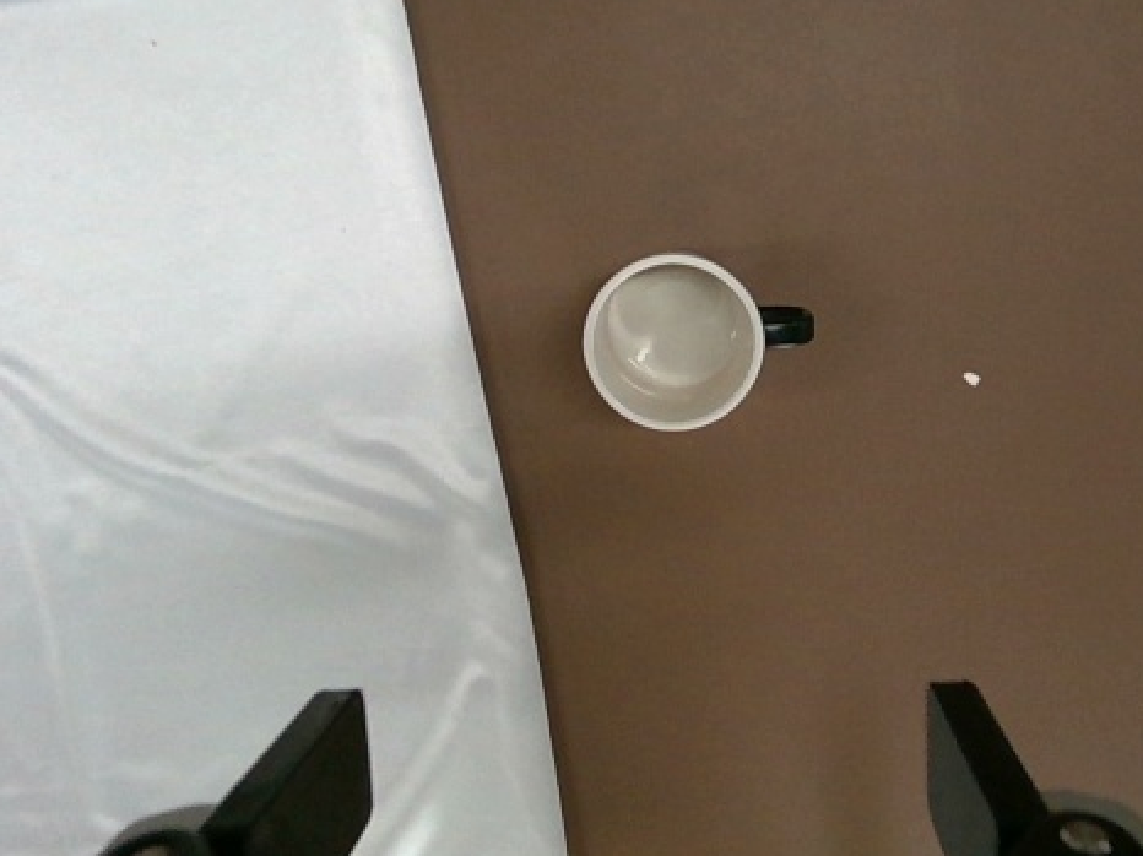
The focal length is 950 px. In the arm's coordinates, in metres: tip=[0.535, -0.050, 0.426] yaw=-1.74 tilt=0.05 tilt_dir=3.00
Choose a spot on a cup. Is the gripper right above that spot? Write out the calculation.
Cup: pixel (675, 339)
Going straight down, the gripper lands at: (686, 334)
Gap right in the image ≈ -0.007 m
Gap up in the image ≈ -0.003 m
Image right, in the arm's axes = (cos(yaw), sin(yaw)) = (cos(-1.74), sin(-1.74)) = (-0.168, -0.986)
Image up, in the arm's axes = (-sin(yaw), cos(yaw)) = (0.986, -0.168)
Move = gap right × image right + gap up × image up = -0.007 × (-0.168, -0.986) + (-0.003) × (0.986, -0.168) = (-0.002, 0.007) m
Goal = tip + move = (0.535, -0.050) + (-0.002, 0.007) = (0.533, -0.043) m
Length of the move = √((-0.002)² + 0.007²) = 0.007 m
Lined up (within 0.02 m)? 0.007 < 0.02, so yes
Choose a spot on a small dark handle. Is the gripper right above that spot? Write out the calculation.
Small dark handle: pixel (791, 324)
Going straight down, the gripper lands at: (686, 334)
Gap right in the image ≈ 0.058 m
Gap up in the image ≈ 0.014 m
Image right, in the arm's axes = (cos(yaw), sin(yaw)) = (cos(-1.74), sin(-1.74)) = (-0.168, -0.986)
Image up, in the arm's axes = (-sin(yaw), cos(yaw)) = (0.986, -0.168)
Move = gap right × image right + gap up × image up = 0.058 × (-0.168, -0.986) + 0.014 × (0.986, -0.168) = (0.004, -0.060) m
Goal = tip + move = (0.535, -0.050) + (0.004, -0.060) = (0.539, -0.110) m
Length of the move = √(0.004² + (-0.060)²) = 0.060 m
Lined up (within 0.02 m)? 0.060 ≥ 0.02, so no
